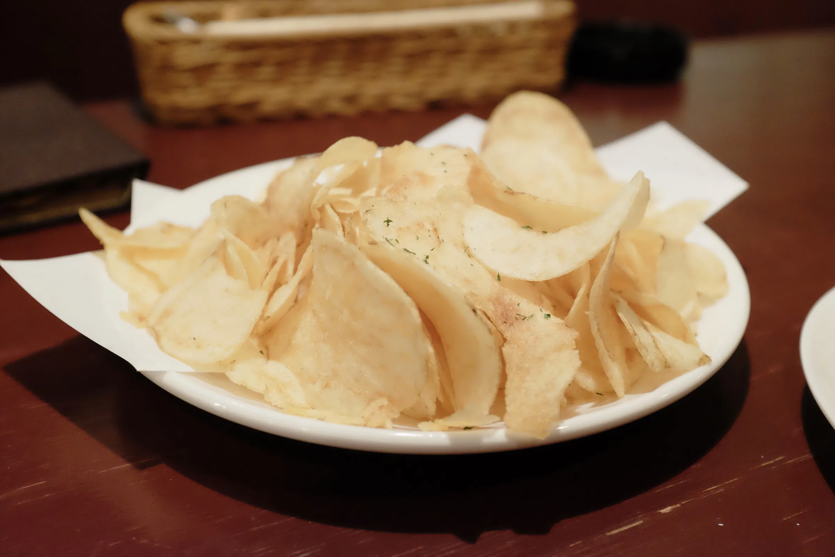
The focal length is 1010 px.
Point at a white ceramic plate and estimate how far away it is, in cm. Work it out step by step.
Position in the image: (458, 442)
Opposite edges: (147, 371), (708, 377)
Apparent size = sqrt((708 - 147)**2 + (377 - 371)**2) = 561 px
Physical size ~ 17.5 cm
Depth = focal length * physical size / apparent size = 1010 * 17.5 / 561 = 31.5 cm
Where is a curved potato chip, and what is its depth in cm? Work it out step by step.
Position in the image: (442, 313)
Opposite edges: (370, 210), (495, 397)
Apparent size = sqrt((495 - 370)**2 + (397 - 210)**2) = 225 px
Physical size ~ 6.9 cm
Depth = focal length * physical size / apparent size = 1010 * 6.9 / 225 = 31.0 cm
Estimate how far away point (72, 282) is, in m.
0.37
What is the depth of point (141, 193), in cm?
45.7
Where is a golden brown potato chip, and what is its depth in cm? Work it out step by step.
Position in the image: (507, 313)
Opposite edges: (407, 203), (560, 403)
Apparent size = sqrt((560 - 407)**2 + (403 - 203)**2) = 252 px
Physical size ~ 7.9 cm
Depth = focal length * physical size / apparent size = 1010 * 7.9 / 252 = 31.7 cm
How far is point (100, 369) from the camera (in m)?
0.38
